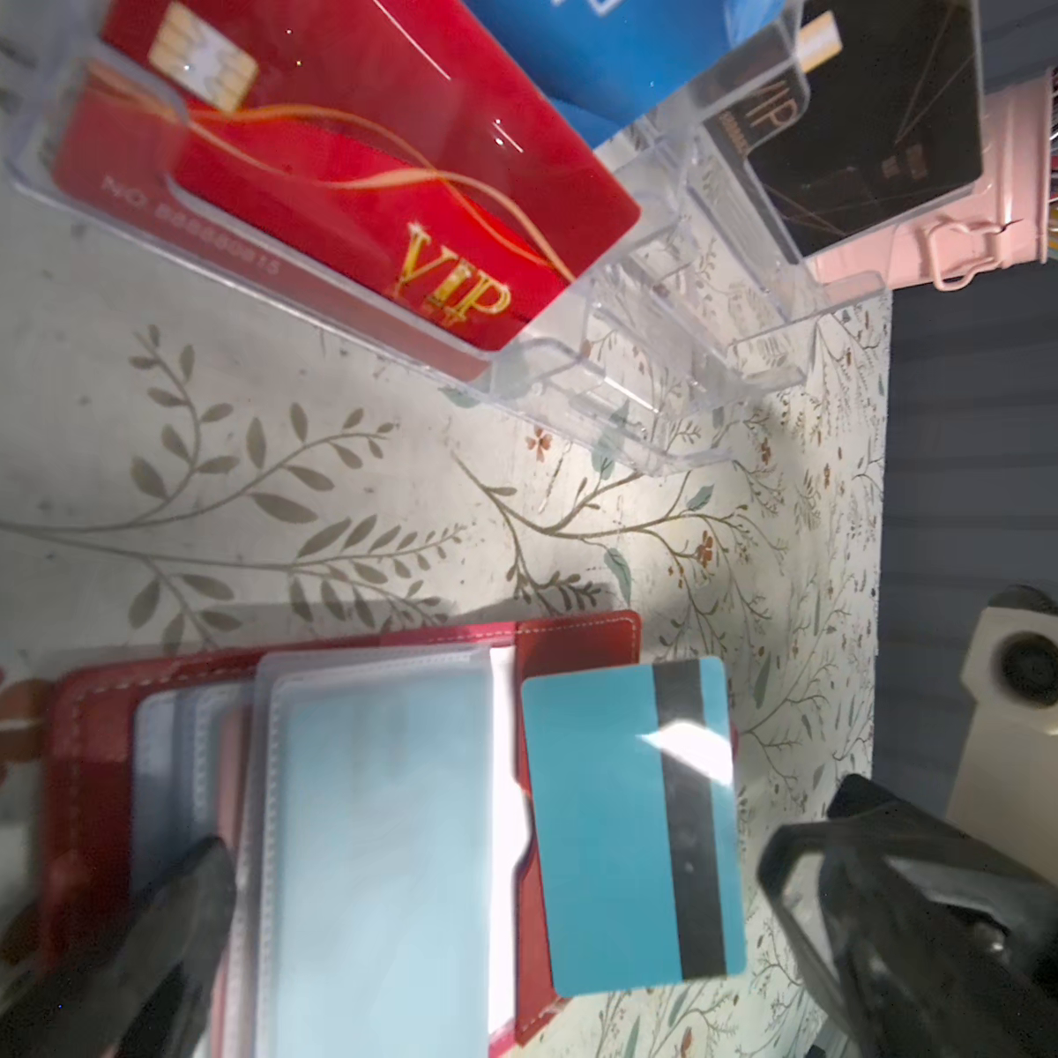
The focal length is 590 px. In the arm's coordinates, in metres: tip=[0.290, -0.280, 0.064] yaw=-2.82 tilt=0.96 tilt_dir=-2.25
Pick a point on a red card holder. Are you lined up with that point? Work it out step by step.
Red card holder: pixel (595, 641)
Going straight down, the gripper lands at: (377, 807)
Gap right in the picture ~ 0.087 m
Gap up in the picture ~ 0.017 m
Picture right, in the arm's axes = (cos(yaw), sin(yaw)) = (cos(-2.82), sin(-2.82)) = (-0.949, -0.316)
Picture up, in the arm's axes = (-sin(yaw), cos(yaw)) = (0.316, -0.949)
Move = gap right * picture right + gap up * picture up = 0.087 * (-0.949, -0.316) + 0.017 * (0.316, -0.949) = (-0.077, -0.044) m
Goal = tip + move = (0.290, -0.280) + (-0.077, -0.044) = (0.213, -0.324) m
Length of the move = sqrt((-0.077)**2 + (-0.044)**2) = 0.089 m
Lined up (within 0.02 m)? 0.089 >= 0.02, so no
